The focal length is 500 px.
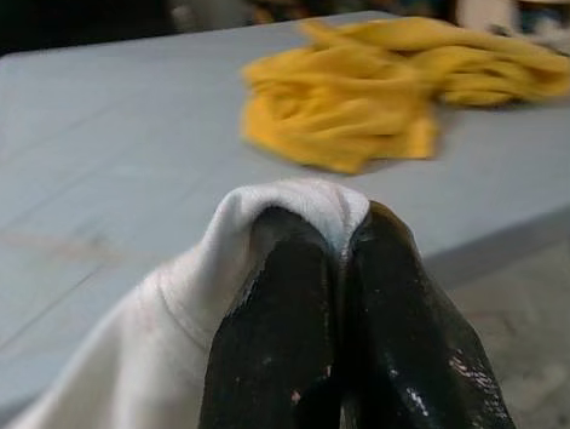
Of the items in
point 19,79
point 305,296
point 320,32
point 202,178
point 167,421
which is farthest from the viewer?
point 19,79

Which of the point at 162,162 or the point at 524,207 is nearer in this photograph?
the point at 524,207

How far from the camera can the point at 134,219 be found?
41.0 centimetres

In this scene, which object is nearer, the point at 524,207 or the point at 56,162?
the point at 524,207

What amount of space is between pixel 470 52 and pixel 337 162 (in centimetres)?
23.9

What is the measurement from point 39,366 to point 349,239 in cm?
26.9

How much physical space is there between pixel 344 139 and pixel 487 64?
0.742ft

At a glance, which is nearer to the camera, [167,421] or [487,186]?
[167,421]

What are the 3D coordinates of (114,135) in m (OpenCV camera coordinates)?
(-0.196, -0.091, 0.565)

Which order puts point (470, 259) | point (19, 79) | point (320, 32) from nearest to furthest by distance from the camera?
point (470, 259) → point (320, 32) → point (19, 79)

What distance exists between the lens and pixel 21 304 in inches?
13.06

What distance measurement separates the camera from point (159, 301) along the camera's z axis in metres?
0.101

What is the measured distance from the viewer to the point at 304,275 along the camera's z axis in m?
0.070

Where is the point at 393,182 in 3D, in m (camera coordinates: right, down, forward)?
(0.094, -0.027, 0.420)

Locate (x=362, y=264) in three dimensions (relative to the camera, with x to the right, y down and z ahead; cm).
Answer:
(1.1, 0.7, 7.3)

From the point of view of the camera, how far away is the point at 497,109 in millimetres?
543

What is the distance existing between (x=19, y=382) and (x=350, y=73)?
0.378m

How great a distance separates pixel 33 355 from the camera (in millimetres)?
294

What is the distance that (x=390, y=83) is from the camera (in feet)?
1.523

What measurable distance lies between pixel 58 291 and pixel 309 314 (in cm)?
32.0

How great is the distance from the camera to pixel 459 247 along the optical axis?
351 mm

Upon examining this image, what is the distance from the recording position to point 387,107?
1.490ft

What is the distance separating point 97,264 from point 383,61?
0.339 m
